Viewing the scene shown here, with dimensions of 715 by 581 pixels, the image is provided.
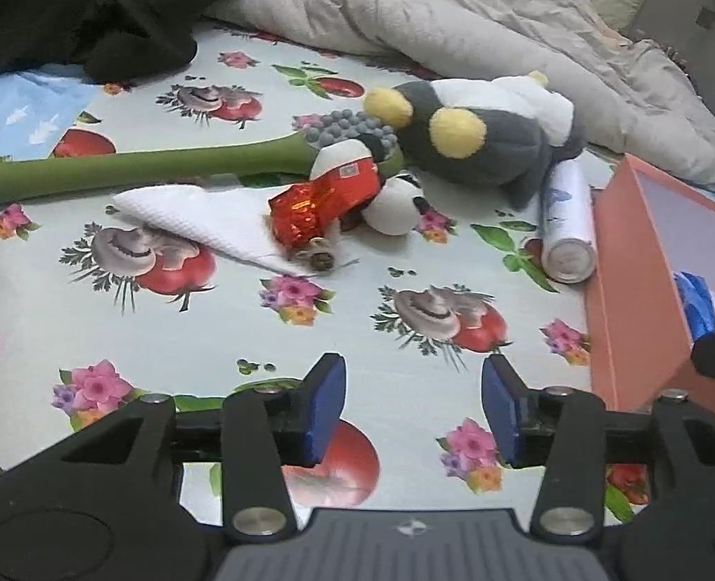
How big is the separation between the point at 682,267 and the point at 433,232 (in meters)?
0.362

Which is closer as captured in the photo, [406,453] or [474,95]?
[406,453]

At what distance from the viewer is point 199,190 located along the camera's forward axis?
0.431 m

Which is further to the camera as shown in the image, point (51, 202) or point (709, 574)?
point (51, 202)

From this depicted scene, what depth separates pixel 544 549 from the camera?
0.181 feet

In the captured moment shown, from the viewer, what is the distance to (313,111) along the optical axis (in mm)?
598

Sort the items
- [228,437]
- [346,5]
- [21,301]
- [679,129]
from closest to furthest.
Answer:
1. [228,437]
2. [21,301]
3. [346,5]
4. [679,129]

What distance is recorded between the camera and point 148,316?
34.5 centimetres

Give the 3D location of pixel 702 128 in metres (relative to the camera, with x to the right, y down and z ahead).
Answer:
(0.796, -0.366, 0.975)

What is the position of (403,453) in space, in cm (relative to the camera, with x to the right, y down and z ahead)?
(2.8, 10.7, 33.1)

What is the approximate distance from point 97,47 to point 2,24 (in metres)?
0.147

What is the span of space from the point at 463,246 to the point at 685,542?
0.476 metres

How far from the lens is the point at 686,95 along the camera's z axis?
1097 millimetres

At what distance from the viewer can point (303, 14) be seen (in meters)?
0.719

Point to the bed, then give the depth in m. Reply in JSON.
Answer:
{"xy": [152, 296], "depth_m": 0.358}

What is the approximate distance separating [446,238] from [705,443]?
17.54 inches

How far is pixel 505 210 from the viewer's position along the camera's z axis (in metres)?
0.585

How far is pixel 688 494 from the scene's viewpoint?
0.191 ft
